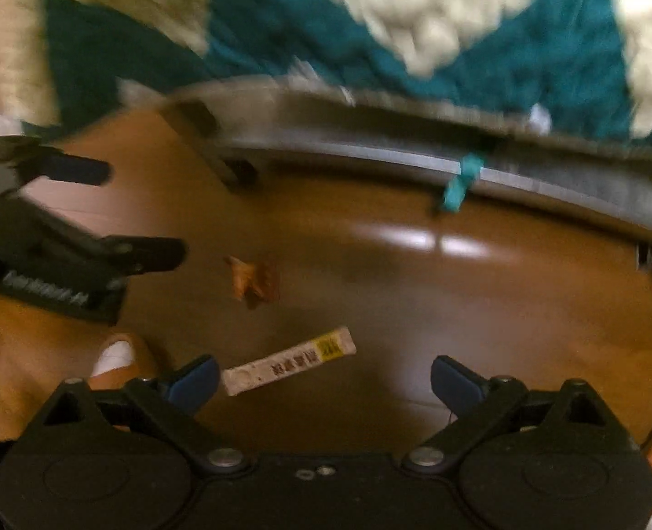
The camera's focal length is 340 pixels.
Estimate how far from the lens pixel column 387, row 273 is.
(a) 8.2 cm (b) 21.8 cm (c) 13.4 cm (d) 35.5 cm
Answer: d
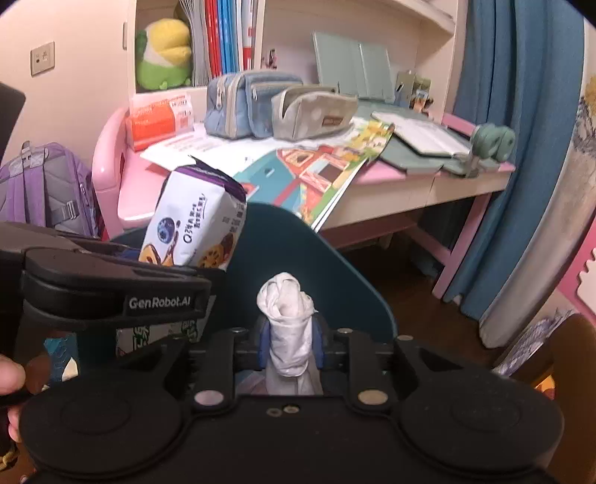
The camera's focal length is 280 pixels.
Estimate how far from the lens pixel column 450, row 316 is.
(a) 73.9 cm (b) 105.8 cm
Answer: b
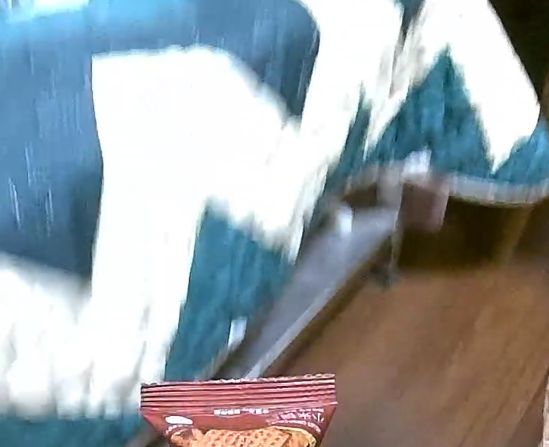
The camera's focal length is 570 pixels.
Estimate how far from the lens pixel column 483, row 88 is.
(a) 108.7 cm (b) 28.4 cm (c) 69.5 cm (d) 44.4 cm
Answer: d
